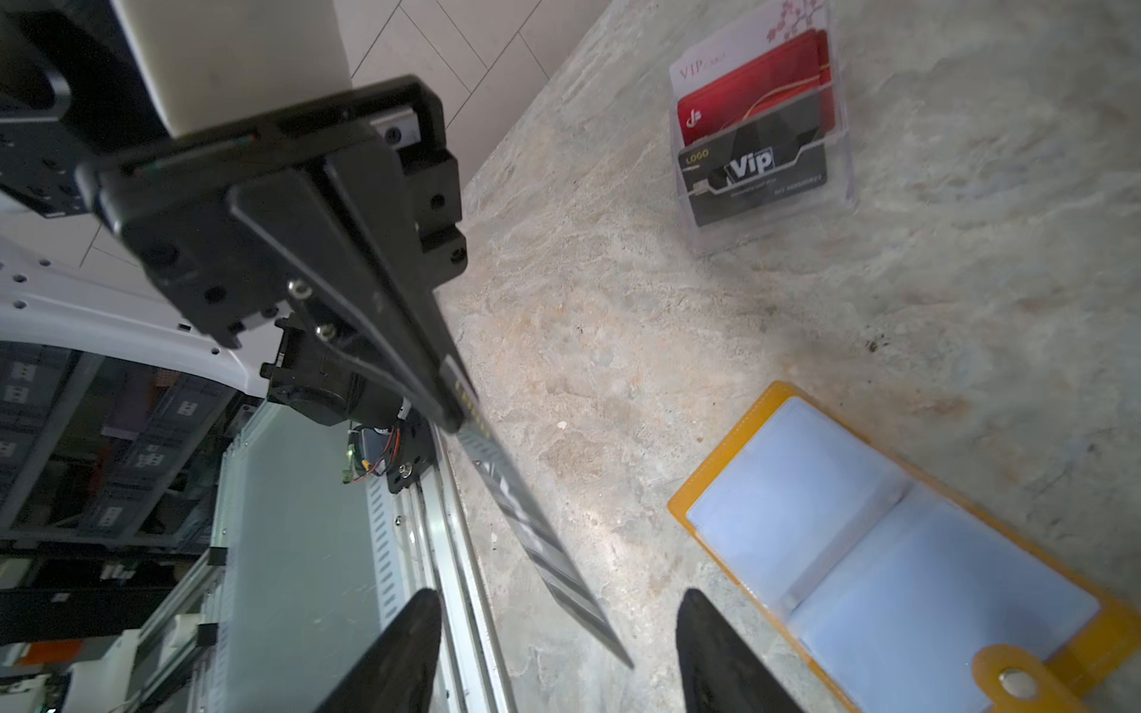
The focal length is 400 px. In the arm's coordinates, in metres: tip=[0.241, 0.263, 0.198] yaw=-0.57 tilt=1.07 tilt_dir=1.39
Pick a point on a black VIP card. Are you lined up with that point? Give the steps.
Black VIP card: pixel (762, 161)
Going straight down, the gripper lands at: (731, 607)
Error right in the picture ≈ 0.082 m
Error up in the picture ≈ 0.251 m
Picture right, in the arm's axes = (cos(yaw), sin(yaw)) = (cos(-0.57), sin(-0.57)) = (0.842, -0.540)
Picture up, in the arm's axes = (-sin(yaw), cos(yaw)) = (0.540, 0.842)
Move = error right × picture right + error up × picture up = 0.082 × (0.842, -0.540) + 0.251 × (0.540, 0.842) = (0.205, 0.167) m
Goal = tip + move = (0.241, 0.263) + (0.205, 0.167) = (0.446, 0.430) m
Distance to move = √(0.205² + 0.167²) = 0.264 m
Lined up (within 0.02 m)? 0.264 ≥ 0.02, so no
